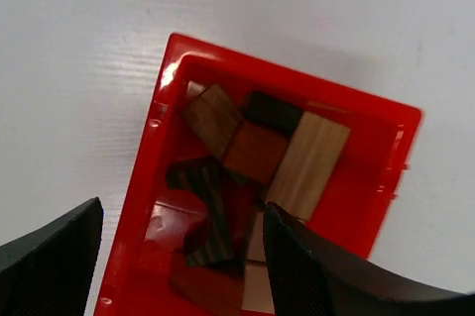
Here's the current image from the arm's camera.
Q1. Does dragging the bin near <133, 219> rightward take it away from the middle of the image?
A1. no

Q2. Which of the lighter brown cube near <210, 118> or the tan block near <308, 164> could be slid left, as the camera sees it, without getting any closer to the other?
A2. the lighter brown cube

